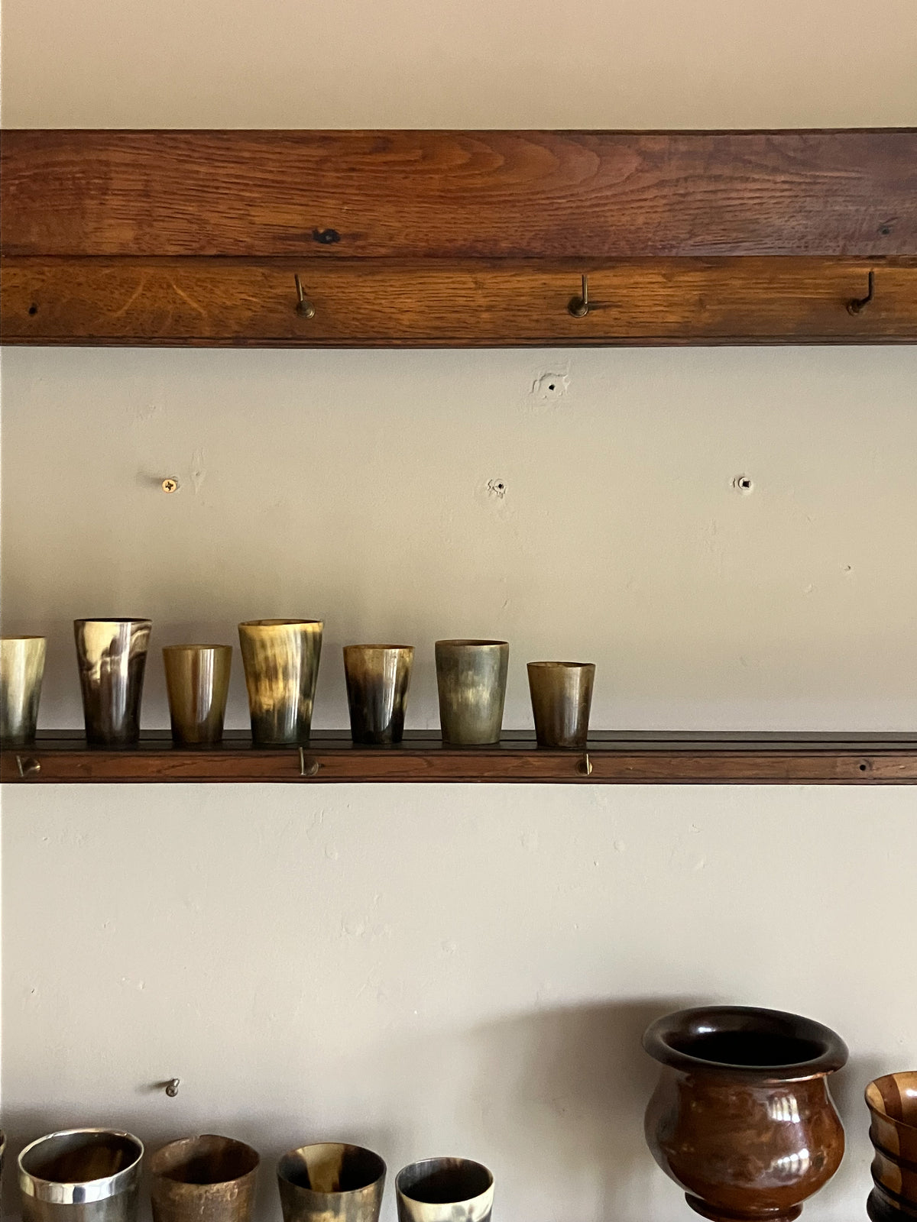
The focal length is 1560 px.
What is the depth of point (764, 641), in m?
1.395
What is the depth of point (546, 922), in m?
1.399
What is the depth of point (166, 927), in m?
1.403
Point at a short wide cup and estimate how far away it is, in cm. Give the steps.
Pixel: (280, 677)
Opposite edges: (280, 620), (280, 745)
Span in the image = 745 - 620 = 125 px
Physical span ~ 10.2 cm
Depth = focal length * physical span / span in the image = 1560 * 10.2 / 125 = 127.3 cm
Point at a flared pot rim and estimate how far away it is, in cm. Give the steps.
Pixel: (737, 1023)
Opposite edges: (643, 1036), (847, 1050)
Span in the image = sqrt((847 - 643)**2 + (1050 - 1036)**2) = 204 px
Physical span ~ 17.5 cm
Depth = focal length * physical span / span in the image = 1560 * 17.5 / 204 = 133.8 cm
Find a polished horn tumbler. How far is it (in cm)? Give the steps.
Pixel: (111, 678)
Opposite edges: (111, 620), (111, 745)
Span in the image = 745 - 620 = 125 px
Physical span ~ 10.2 cm
Depth = focal length * physical span / span in the image = 1560 * 10.2 / 125 = 127.3 cm
